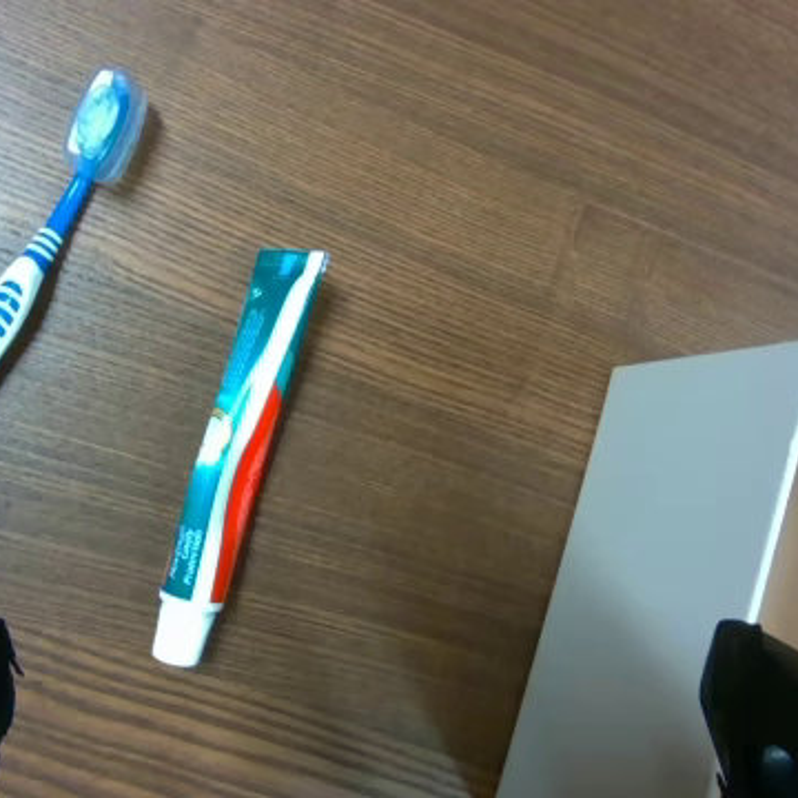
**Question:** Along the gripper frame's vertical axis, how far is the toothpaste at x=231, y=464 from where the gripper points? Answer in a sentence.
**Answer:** The gripper's vertical error to the toothpaste at x=231, y=464, expressed in its own frame, is 5 centimetres down.

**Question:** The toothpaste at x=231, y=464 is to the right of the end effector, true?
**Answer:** no

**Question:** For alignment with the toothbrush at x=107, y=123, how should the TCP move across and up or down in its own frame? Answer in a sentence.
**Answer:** To line the gripper up with the toothbrush at x=107, y=123 in its own frame, it should move 8 centimetres to the left and 5 centimetres up.

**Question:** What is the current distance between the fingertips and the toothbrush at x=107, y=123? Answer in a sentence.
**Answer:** From the end effector fingertips to the toothbrush at x=107, y=123 it is 20 centimetres.

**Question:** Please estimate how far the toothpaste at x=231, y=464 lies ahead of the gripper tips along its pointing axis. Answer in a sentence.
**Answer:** The remaining forward travel before the fingers are even with the toothpaste at x=231, y=464 is 13 centimetres.

